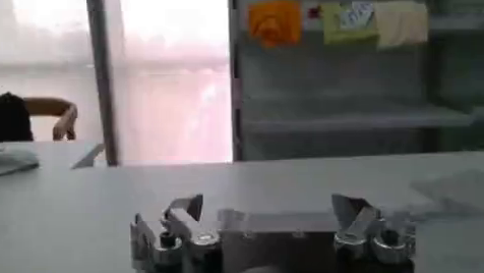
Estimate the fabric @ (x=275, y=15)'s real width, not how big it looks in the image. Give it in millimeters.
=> 177mm wide.
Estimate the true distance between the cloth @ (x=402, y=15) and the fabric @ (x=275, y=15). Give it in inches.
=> About 17.7in apart.
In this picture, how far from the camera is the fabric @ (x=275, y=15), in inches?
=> Approximately 44.2in.
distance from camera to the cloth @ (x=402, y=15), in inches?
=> The cloth @ (x=402, y=15) sits about 45.9in away.
